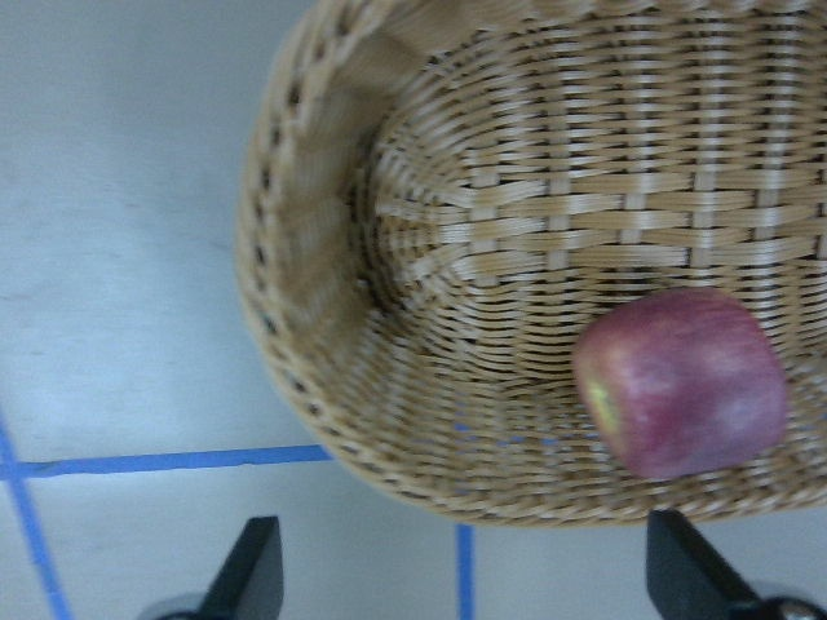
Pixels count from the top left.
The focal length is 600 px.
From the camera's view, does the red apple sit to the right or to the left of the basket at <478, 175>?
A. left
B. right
B. right
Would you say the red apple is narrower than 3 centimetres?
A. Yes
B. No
B. No
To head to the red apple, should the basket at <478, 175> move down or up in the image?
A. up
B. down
B. down
